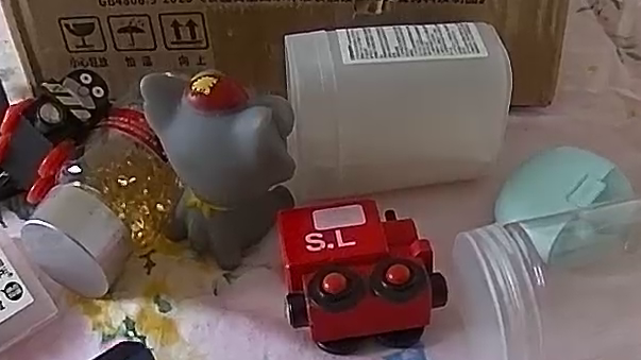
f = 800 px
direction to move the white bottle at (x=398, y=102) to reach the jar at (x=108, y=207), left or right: left
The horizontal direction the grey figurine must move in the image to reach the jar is left.
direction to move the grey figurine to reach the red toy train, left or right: right
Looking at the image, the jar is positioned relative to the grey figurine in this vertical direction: down.
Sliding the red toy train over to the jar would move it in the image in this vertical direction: up.
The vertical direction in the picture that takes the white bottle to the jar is down.
